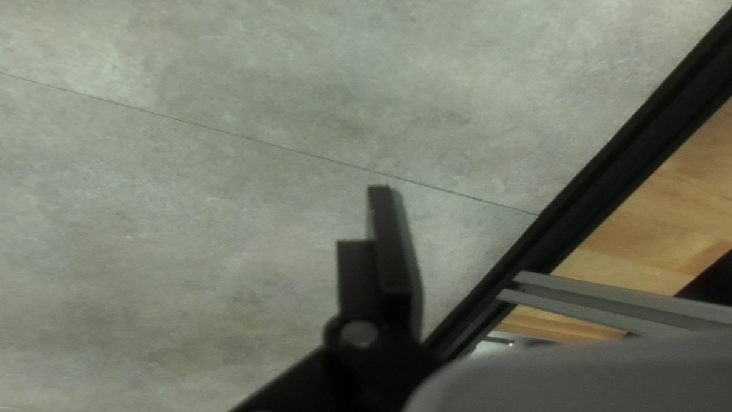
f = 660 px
(1) I want to know how far the spot at pixel [407, 12] is from the camera. (in cm)
Solution: 27.2cm
(2) What's the camera's distance to the spot at pixel [314, 281], in cm?
Solution: 39.3cm
(3) how far away is the spot at pixel [12, 51] from the camera in this shot
(in cm)
Solution: 25.8cm
